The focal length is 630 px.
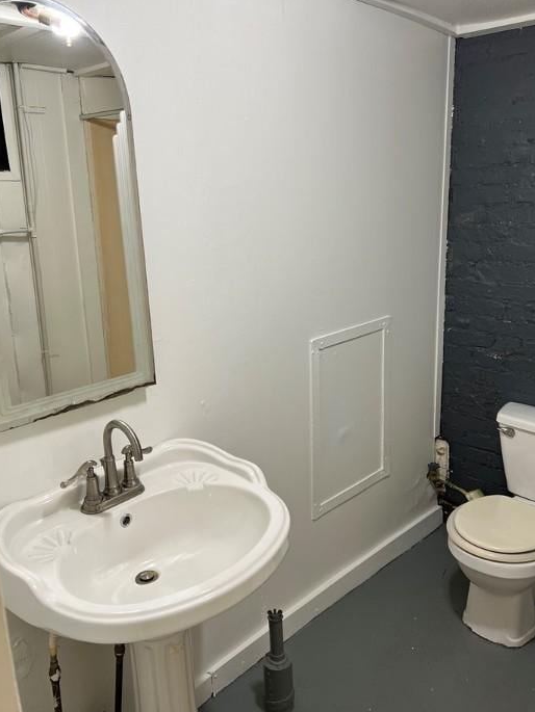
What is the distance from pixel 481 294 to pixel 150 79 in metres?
1.62

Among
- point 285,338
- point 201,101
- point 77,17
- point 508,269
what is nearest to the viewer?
point 77,17

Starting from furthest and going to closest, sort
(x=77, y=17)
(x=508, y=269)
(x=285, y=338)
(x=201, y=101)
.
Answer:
(x=508, y=269), (x=285, y=338), (x=201, y=101), (x=77, y=17)

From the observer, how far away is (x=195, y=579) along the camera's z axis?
1.51 metres

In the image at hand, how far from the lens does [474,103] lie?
2.42 metres

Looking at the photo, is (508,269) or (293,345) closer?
(293,345)

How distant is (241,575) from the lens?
4.11 feet

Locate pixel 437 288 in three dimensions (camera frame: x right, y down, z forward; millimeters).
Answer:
(712, -283, 2621)

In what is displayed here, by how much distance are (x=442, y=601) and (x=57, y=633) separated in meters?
1.62

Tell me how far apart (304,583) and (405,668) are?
0.43 metres

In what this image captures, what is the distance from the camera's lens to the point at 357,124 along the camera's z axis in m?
2.08

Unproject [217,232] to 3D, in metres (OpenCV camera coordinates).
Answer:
(-0.14, -0.34, 1.74)

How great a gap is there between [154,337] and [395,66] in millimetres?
1314

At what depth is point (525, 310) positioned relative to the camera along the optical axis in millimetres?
2459

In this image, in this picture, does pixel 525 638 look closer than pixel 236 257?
No

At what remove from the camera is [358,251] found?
7.21 ft

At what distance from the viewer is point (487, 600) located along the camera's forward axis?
2161 millimetres

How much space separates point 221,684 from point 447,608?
885 millimetres

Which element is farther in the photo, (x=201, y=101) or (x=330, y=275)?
(x=330, y=275)

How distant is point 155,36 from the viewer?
1.51m

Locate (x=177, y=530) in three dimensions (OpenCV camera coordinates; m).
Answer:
(-0.23, 0.44, 1.62)

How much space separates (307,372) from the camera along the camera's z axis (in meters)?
2.10

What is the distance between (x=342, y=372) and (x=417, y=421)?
24.3 inches
